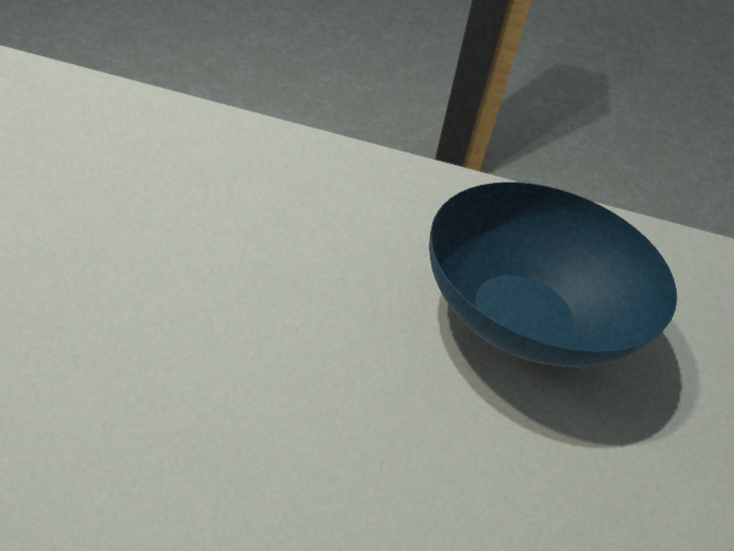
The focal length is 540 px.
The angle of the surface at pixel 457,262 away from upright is 49 degrees.
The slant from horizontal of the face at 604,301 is 39 degrees.
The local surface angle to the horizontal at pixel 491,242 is 41 degrees.
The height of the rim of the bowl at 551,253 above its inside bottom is 6.1 centimeters.
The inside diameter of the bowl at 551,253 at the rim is 17.5 centimeters.
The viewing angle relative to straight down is 46 degrees.
